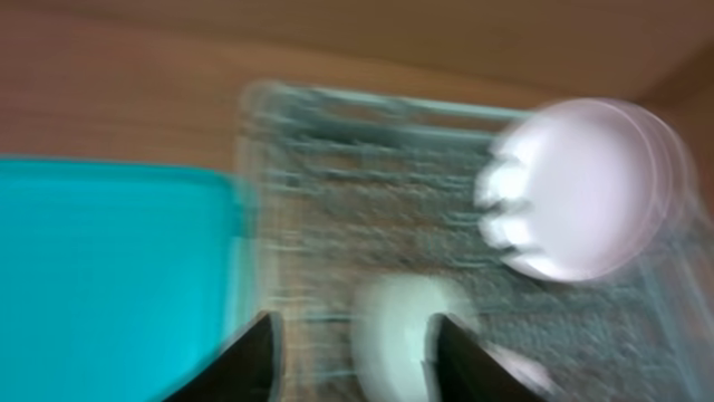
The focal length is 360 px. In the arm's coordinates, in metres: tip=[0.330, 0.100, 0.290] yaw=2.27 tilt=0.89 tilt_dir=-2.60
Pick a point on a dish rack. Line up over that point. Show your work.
Dish rack: pixel (363, 162)
Spot straight below the gripper: (297, 360)
Gap right in the image ≈ 0.063 m
Gap up in the image ≈ 0.229 m
Image right, in the arm's axes = (cos(yaw), sin(yaw)) = (cos(2.27), sin(2.27)) = (-0.644, 0.765)
Image up, in the arm's axes = (-sin(yaw), cos(yaw)) = (-0.765, -0.644)
Move = gap right * image right + gap up * image up = 0.063 * (-0.644, 0.765) + 0.229 * (-0.765, -0.644) = (-0.216, -0.099) m
Goal = tip + move = (0.330, 0.100) + (-0.216, -0.099) = (0.114, 0.001) m
Length of the move = sqrt((-0.216)^2 + (-0.099)^2) = 0.238 m
Lined up before moving (within 0.02 m)? 0.238 >= 0.02, so no
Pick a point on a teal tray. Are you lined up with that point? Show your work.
Teal tray: pixel (127, 283)
Spot straight below the gripper: (297, 360)
Gap right in the image ≈ -0.177 m
Gap up in the image ≈ 0.069 m
Image right, in the arm's axes = (cos(yaw), sin(yaw)) = (cos(2.27), sin(2.27)) = (-0.644, 0.765)
Image up, in the arm's axes = (-sin(yaw), cos(yaw)) = (-0.765, -0.644)
Move = gap right * image right + gap up * image up = -0.177 * (-0.644, 0.765) + 0.069 * (-0.765, -0.644) = (0.061, -0.180) m
Goal = tip + move = (0.330, 0.100) + (0.061, -0.180) = (0.391, -0.080) m
Length of the move = sqrt(0.061^2 + (-0.180)^2) = 0.190 m
Lined up (within 0.02 m)? 0.190 >= 0.02, so no
